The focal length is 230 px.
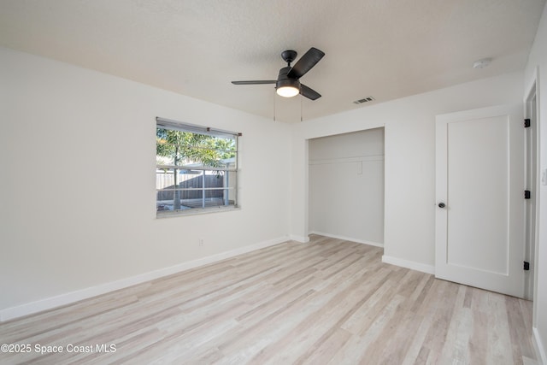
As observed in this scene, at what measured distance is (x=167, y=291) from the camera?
107 inches

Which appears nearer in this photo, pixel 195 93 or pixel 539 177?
pixel 539 177

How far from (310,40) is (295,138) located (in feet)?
9.96

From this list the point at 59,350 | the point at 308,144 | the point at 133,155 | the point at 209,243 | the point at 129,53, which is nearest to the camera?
the point at 59,350

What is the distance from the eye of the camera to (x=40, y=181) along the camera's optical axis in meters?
2.36

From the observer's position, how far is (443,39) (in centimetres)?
210

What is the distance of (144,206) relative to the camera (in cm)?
304

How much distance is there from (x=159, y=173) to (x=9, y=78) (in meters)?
1.65

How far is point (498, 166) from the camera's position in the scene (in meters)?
2.72

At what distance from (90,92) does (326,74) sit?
2769 mm

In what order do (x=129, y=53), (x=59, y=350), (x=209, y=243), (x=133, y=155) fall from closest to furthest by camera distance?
(x=59, y=350)
(x=129, y=53)
(x=133, y=155)
(x=209, y=243)

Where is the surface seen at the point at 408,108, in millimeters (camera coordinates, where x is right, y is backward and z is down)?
(2072, -3486, -1124)

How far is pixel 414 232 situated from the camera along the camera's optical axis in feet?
11.3

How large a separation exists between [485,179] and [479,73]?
128cm

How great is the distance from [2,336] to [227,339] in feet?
6.33

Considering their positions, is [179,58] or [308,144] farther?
[308,144]

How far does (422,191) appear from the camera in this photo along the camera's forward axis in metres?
3.36

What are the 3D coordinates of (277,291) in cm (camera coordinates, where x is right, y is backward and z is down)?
(5, -272, 131)

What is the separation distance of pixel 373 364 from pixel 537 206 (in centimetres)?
193

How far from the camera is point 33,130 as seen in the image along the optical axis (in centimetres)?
232

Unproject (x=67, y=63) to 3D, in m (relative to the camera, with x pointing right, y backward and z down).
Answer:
(-2.25, -2.49, -1.30)

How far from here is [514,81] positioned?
274 centimetres

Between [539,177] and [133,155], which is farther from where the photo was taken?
[133,155]
